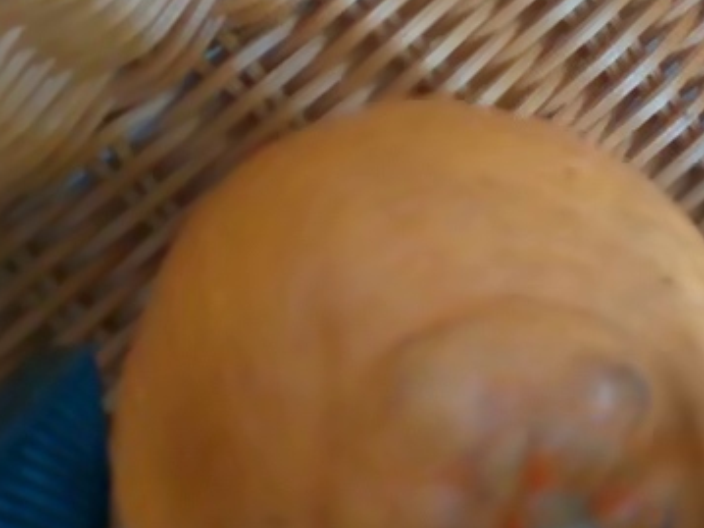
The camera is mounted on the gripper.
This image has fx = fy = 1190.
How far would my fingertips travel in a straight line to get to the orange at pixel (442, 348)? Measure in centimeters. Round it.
Around 2 centimeters
